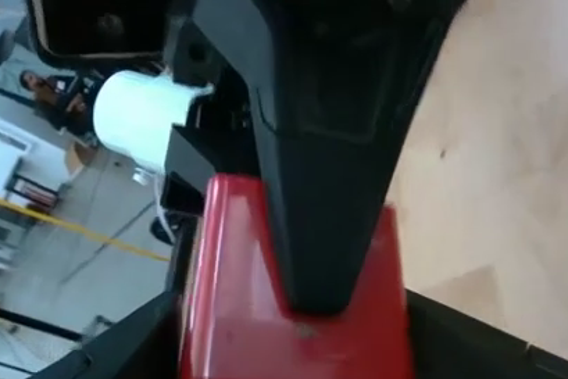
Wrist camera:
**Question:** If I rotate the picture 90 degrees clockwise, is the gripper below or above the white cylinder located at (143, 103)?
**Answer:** below

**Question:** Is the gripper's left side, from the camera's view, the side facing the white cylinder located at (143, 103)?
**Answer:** yes

